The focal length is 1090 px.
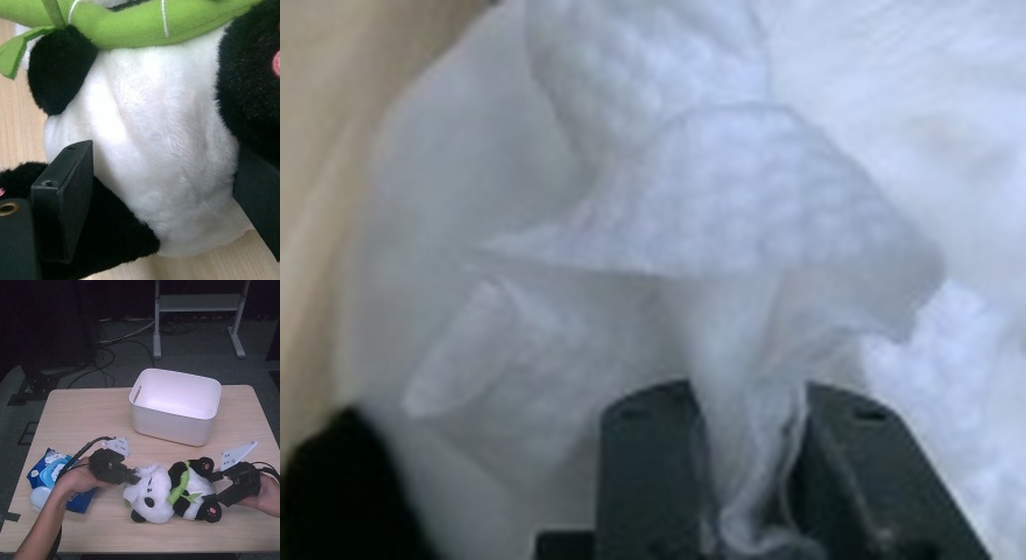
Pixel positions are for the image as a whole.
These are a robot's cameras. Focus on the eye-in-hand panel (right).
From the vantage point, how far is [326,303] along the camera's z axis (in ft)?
0.704

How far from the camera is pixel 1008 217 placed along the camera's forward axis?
0.127 m

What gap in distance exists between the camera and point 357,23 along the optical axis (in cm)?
24.9

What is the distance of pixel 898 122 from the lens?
13.3cm

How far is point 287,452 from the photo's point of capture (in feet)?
0.651

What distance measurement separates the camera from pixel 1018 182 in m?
0.130

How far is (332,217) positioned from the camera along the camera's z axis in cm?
22.4

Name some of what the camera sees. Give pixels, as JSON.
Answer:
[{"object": "crumpled white wipe", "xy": [713, 177]}]
